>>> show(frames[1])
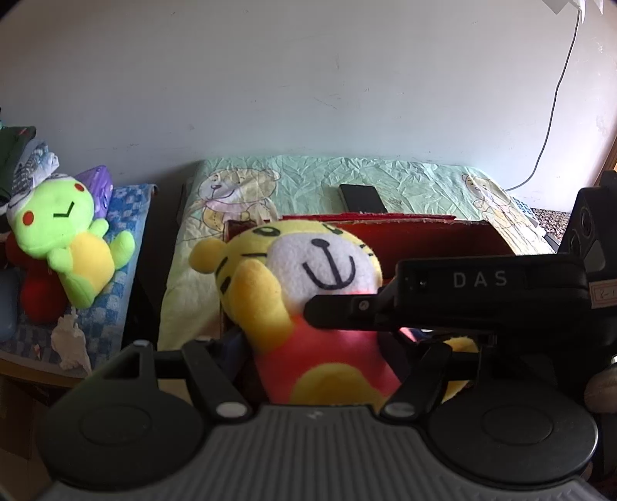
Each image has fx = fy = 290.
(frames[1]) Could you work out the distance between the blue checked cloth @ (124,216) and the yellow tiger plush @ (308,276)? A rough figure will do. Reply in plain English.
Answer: The 3D distance between the blue checked cloth @ (124,216) and the yellow tiger plush @ (308,276) comes to 0.43 m.
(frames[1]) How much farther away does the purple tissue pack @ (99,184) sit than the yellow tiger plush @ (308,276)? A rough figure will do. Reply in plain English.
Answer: Behind the yellow tiger plush @ (308,276), at a greater camera distance, sits the purple tissue pack @ (99,184), by 0.23 m.
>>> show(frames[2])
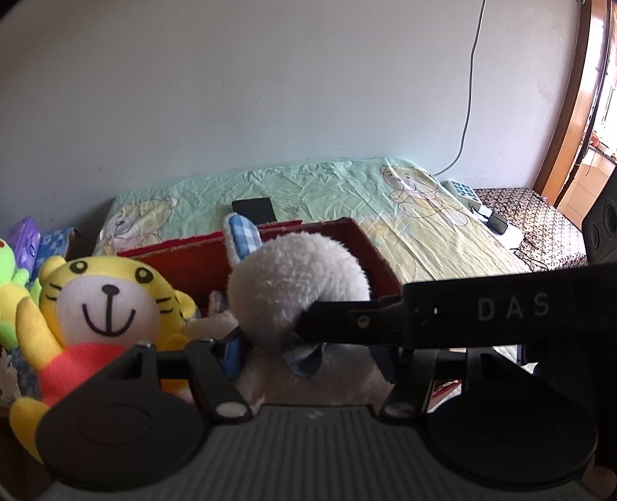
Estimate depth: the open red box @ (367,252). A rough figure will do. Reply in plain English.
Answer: From the lens, the open red box @ (367,252) is about 0.26 m away.
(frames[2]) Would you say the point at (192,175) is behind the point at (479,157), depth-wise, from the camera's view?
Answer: No.
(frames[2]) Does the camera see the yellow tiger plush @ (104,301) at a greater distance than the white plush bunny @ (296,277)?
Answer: Yes.
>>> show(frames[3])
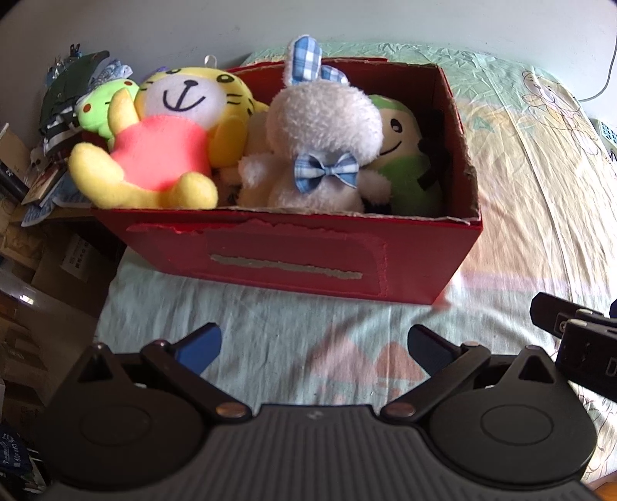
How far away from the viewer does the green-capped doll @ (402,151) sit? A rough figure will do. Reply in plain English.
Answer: The green-capped doll @ (402,151) has a depth from the camera of 0.20 m.
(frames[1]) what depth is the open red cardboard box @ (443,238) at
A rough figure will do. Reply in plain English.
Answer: From the lens, the open red cardboard box @ (443,238) is about 0.29 m away.
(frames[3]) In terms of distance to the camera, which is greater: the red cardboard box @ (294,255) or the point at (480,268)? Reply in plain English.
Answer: Of the red cardboard box @ (294,255) and the point at (480,268), the one sitting further away is the point at (480,268).
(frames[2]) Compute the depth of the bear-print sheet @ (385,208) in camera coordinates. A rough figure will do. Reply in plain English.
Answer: Looking through the camera, the bear-print sheet @ (385,208) is about 0.55 m away.
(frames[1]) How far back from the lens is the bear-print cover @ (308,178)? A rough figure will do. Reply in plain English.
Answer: The photo places the bear-print cover @ (308,178) at a depth of 0.55 m.
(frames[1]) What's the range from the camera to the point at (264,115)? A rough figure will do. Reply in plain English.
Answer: The distance from the camera to the point at (264,115) comes out to 0.53 m.
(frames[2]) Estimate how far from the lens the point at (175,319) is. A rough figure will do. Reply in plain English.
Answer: The point at (175,319) lies at roughly 0.19 m from the camera.
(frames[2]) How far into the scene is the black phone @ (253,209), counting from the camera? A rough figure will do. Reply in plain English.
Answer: The black phone @ (253,209) appears at a camera distance of 0.49 m.
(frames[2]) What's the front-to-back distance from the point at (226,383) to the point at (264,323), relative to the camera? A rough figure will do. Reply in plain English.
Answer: Seen from the camera, the point at (264,323) lies further off than the point at (226,383) by about 0.04 m.
